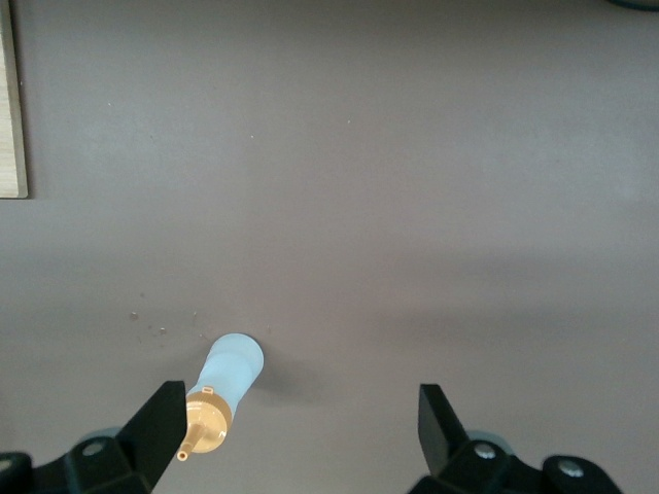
Along the approach axis, how far is the bottle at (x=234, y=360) ahead of the jaws (centimetres)? 28.4 centimeters
Checking alignment with the bottle: does the arm go left or right? left
